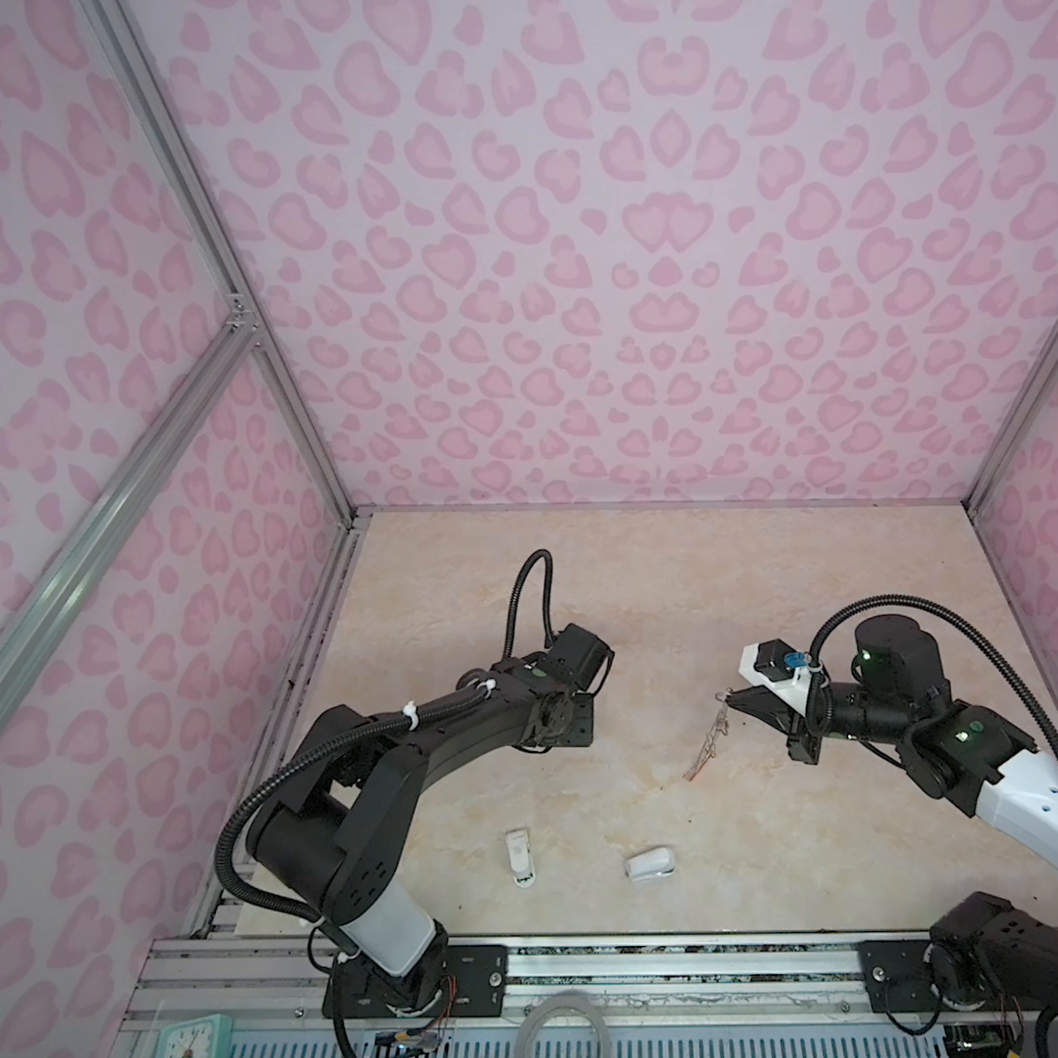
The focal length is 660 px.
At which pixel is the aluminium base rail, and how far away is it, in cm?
(646, 973), 76.3 cm
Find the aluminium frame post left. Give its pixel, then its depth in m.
(343, 487), 1.213 m
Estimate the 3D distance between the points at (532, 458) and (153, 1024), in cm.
90.2
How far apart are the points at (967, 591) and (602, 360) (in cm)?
71.7
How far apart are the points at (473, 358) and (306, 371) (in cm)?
26.8
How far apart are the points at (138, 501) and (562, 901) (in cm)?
66.8
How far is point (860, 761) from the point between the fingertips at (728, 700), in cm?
14.9
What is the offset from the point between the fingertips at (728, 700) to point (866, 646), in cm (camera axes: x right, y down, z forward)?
10.4, -7.8, -14.0
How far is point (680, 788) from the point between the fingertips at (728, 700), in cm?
21.8
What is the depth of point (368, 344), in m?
1.003
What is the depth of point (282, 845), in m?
0.464
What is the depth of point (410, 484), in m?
1.218
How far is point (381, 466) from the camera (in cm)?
118.7
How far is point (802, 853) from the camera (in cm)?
84.3
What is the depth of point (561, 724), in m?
0.709
